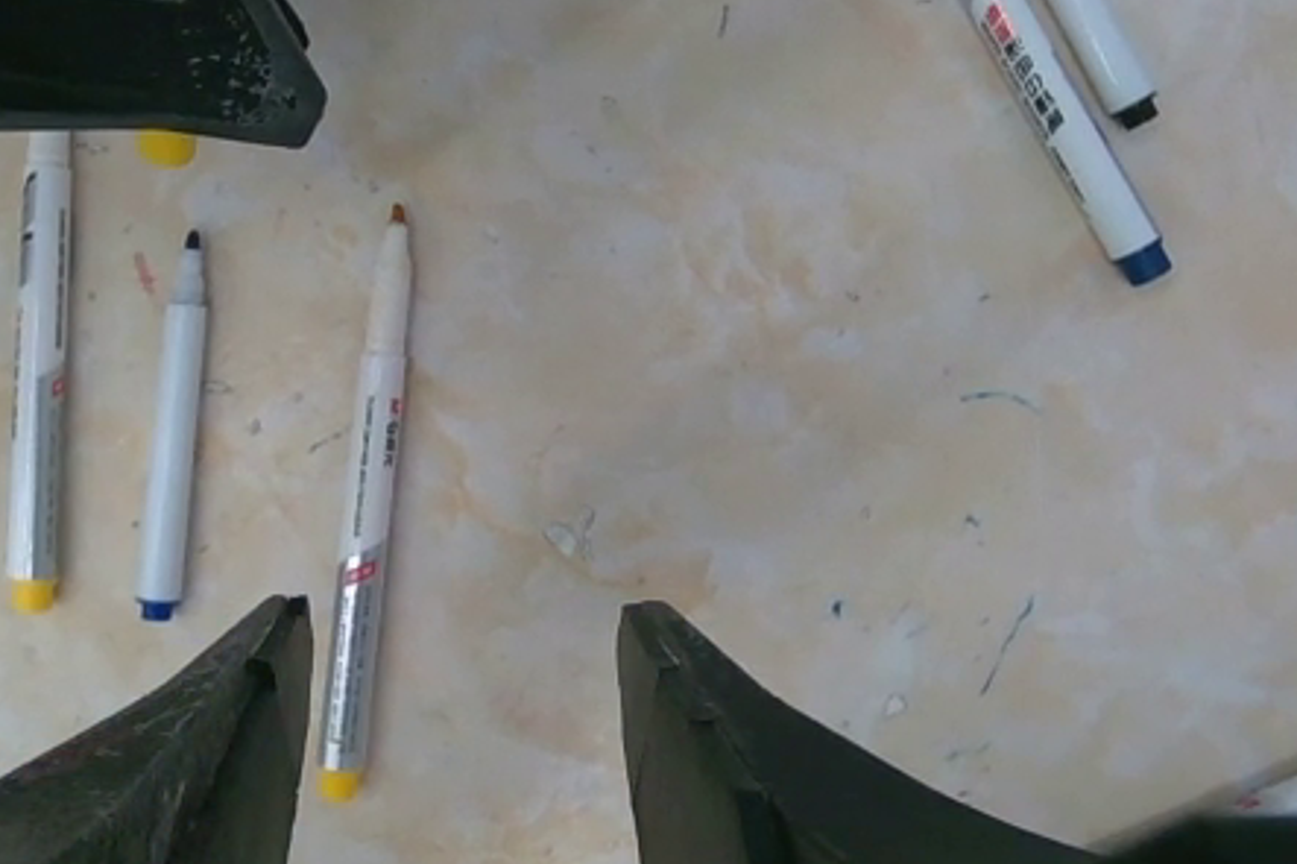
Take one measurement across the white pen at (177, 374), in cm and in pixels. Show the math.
Actual size ≈ 8.6 cm
Opposite edges: (158, 620), (189, 235)
Apparent size = √((189 - 158)² + (620 - 235)²) = 386 px
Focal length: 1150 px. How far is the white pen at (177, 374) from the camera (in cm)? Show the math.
Depth = focal length · actual size / apparent size = 1150 · 8.6 / 386 = 25.6 cm
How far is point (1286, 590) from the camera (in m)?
0.254
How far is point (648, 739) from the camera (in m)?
0.124
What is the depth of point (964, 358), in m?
0.254
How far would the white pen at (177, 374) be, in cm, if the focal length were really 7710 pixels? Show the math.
Depth = focal length · actual size / apparent size = 7710 · 8.6 / 386 = 171.8 cm
